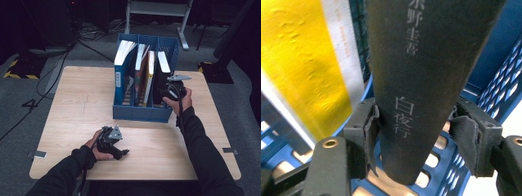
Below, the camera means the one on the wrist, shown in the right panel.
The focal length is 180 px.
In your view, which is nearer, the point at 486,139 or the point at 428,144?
the point at 486,139

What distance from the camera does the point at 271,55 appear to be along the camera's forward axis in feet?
0.263

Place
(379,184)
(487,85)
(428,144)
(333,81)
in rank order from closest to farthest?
(428,144) < (333,81) < (379,184) < (487,85)

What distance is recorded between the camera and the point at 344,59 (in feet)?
0.381

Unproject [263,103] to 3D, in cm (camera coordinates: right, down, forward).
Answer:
(-9.4, 0.4, 13.4)

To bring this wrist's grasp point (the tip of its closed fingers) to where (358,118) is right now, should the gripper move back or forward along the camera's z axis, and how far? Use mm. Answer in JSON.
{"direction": "back", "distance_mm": 34}

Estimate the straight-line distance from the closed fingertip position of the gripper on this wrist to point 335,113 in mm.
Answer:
61

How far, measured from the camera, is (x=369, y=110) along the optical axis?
8.4 cm

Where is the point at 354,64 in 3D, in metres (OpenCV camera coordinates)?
(-0.026, -0.024, 0.126)

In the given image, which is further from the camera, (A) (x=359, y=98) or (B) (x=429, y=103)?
(A) (x=359, y=98)

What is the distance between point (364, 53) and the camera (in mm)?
129

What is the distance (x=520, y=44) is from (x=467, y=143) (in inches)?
4.64

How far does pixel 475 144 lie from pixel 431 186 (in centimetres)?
12.4

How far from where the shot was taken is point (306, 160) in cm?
19.4

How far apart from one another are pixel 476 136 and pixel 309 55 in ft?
0.297

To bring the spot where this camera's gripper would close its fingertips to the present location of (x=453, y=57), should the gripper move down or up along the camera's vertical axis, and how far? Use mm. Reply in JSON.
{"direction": "up", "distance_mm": 18}

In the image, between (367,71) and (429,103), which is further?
(367,71)

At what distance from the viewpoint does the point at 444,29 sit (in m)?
0.044

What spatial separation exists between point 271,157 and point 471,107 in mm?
207

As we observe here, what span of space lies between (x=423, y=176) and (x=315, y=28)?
16.7cm

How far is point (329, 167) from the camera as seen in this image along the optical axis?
0.181 ft

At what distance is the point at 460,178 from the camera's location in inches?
3.57

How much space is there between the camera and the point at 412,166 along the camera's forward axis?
11.8cm

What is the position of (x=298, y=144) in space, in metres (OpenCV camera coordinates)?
(-0.092, 0.046, 0.181)

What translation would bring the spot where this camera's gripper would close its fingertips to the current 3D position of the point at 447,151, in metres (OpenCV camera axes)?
(0.049, 0.054, 0.085)

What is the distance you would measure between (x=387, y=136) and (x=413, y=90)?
0.039 m

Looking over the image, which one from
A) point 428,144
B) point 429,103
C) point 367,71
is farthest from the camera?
point 367,71
